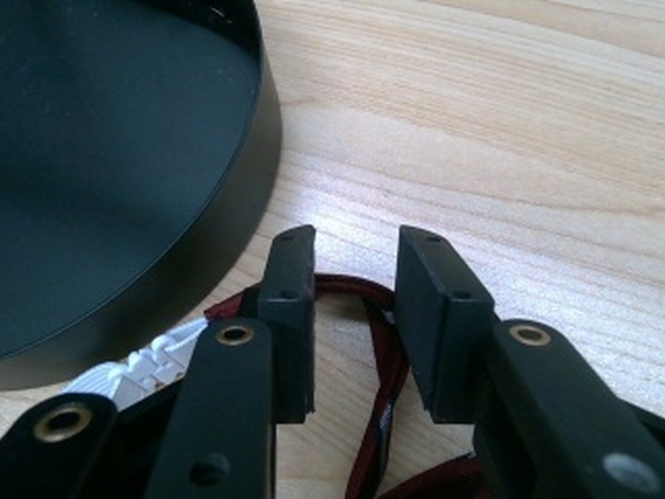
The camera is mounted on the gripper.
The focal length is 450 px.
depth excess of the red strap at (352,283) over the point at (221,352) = 5.7 centimetres
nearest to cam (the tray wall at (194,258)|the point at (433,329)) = the point at (433,329)
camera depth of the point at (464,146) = 14.0 centimetres
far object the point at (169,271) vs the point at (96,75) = the point at (96,75)
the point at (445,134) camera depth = 14.3 centimetres
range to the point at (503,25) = 15.9 centimetres
